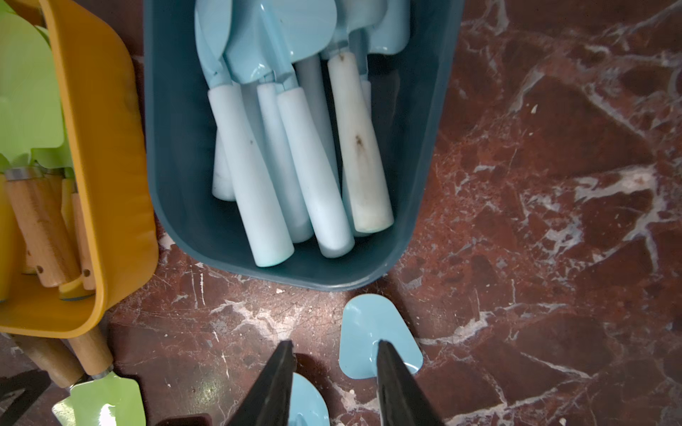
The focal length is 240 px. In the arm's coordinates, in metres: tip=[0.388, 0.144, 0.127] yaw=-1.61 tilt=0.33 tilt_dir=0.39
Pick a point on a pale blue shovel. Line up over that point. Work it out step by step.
Pale blue shovel: pixel (373, 321)
Spot straight below the gripper: (347, 289)
Gap right in the picture ~ 0.018 m
Gap up in the picture ~ -0.053 m
Picture right, in the arm's axes = (cos(yaw), sin(yaw)) = (cos(-1.61), sin(-1.61)) = (-0.039, -0.999)
Picture up, in the arm's axes = (-sin(yaw), cos(yaw)) = (0.999, -0.039)
Move = gap right * picture right + gap up * picture up = 0.018 * (-0.039, -0.999) + (-0.053) * (0.999, -0.039) = (-0.054, -0.016) m
New position = tip + move = (0.388, 0.144) + (-0.054, -0.016) = (0.334, 0.128) m
Distance to move = sqrt((-0.054)**2 + (-0.016)**2) = 0.056 m
Already lined up (within 0.02 m)? 0.056 >= 0.02, so no
